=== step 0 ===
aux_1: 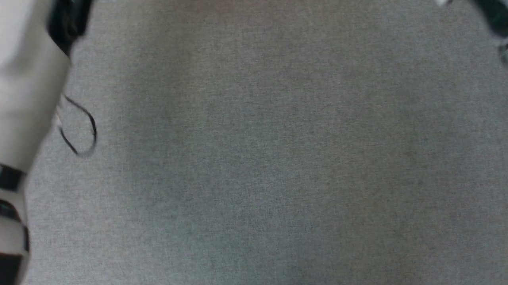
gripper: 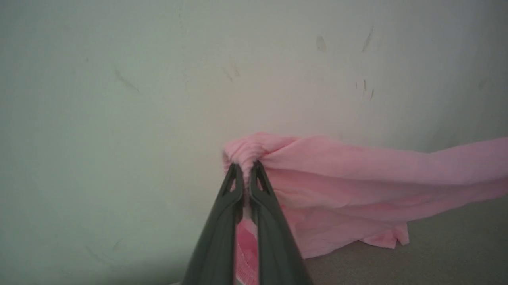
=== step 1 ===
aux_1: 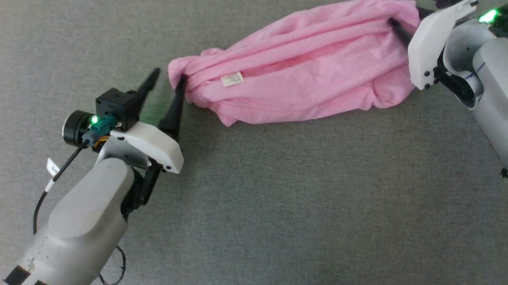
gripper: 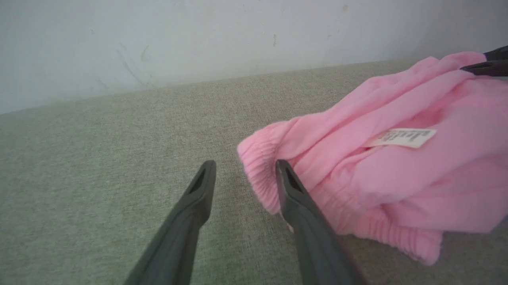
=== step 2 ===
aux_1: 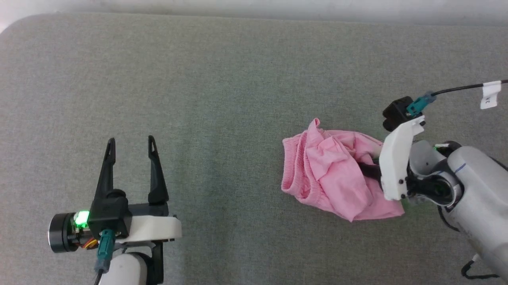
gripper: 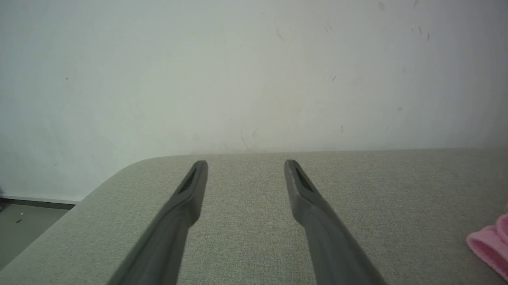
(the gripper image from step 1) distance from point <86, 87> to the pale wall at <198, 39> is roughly 21.0 cm
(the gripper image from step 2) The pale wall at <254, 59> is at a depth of 42.9 cm.
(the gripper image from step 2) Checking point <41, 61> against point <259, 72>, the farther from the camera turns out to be point <41, 61>.
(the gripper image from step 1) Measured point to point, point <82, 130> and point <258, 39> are 27.9 cm apart.
